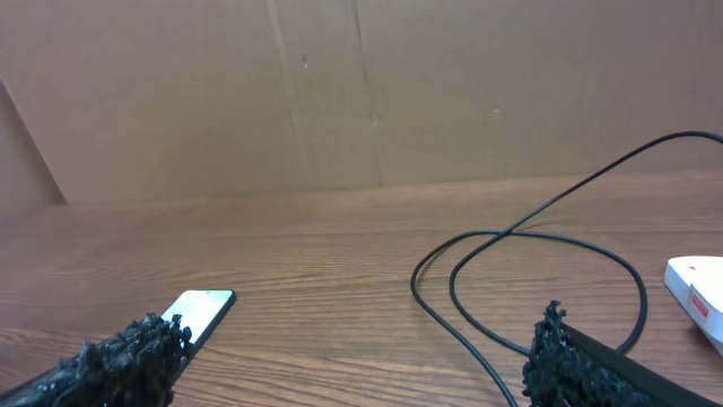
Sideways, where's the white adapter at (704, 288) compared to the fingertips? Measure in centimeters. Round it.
It's 25 centimeters right.
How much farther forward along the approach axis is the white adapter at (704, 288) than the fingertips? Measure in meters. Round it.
The white adapter at (704, 288): 0.14 meters.
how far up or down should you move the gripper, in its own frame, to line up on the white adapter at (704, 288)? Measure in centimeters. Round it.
It's 9 centimeters down.
